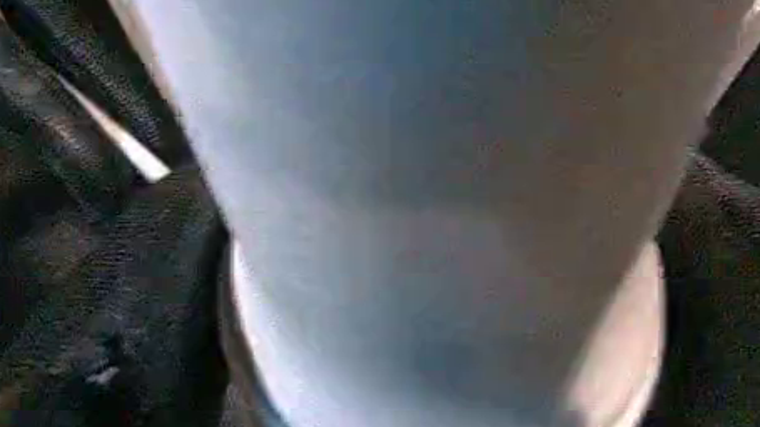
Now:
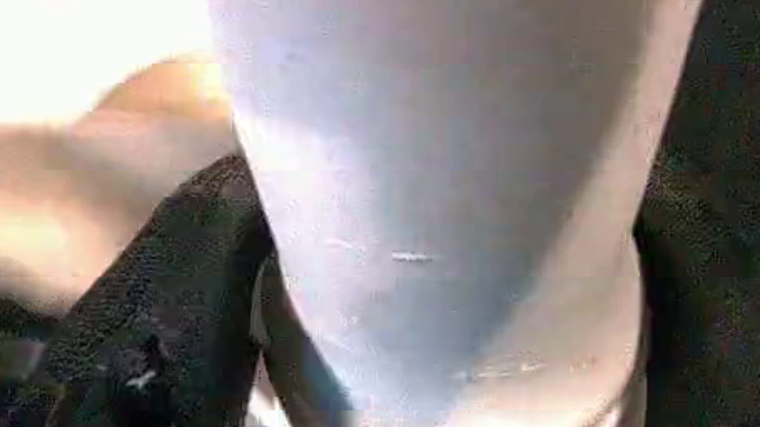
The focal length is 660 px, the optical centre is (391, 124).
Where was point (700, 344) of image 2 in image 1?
on the gripper
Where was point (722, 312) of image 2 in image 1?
on the gripper
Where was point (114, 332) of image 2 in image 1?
on the gripper
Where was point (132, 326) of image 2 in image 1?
on the gripper
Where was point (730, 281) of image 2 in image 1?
on the gripper
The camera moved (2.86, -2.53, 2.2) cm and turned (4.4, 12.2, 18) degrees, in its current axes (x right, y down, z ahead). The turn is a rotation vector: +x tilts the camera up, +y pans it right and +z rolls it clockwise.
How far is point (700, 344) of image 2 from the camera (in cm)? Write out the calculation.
Same point in image 1: it moves with the camera, so can't triangulate
Estimated depth ≈ 7.1 cm
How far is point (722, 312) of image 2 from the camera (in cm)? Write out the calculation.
Same point in image 1: it moves with the camera, so can't triangulate
Estimated depth ≈ 6.8 cm
